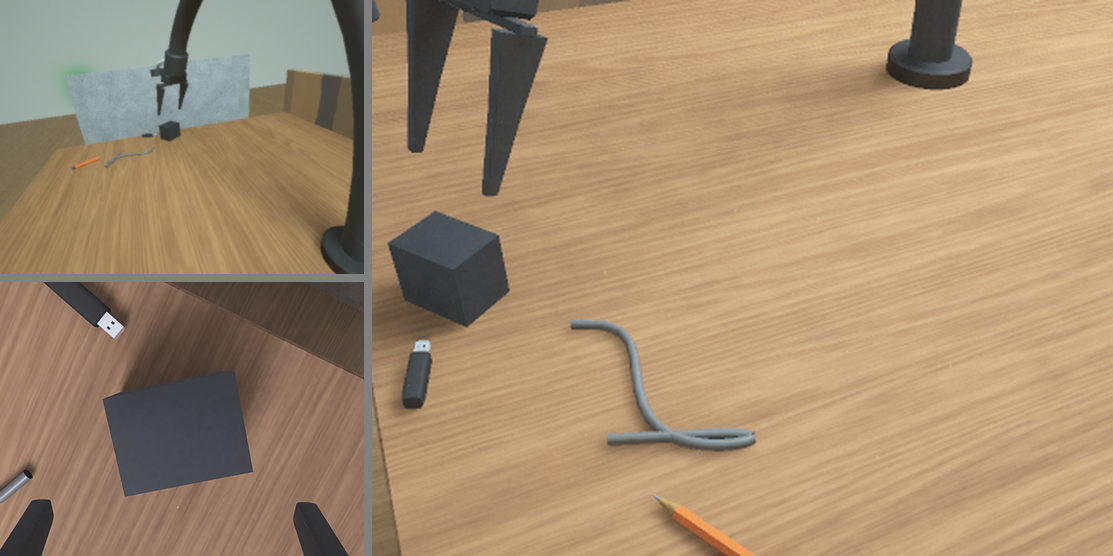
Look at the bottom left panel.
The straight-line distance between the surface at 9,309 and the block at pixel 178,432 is 5 inches.
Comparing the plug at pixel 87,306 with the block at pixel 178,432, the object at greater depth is the plug.
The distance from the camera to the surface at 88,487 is 8 inches.
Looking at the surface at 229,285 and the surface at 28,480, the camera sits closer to the surface at 28,480.
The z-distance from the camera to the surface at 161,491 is 8 inches.
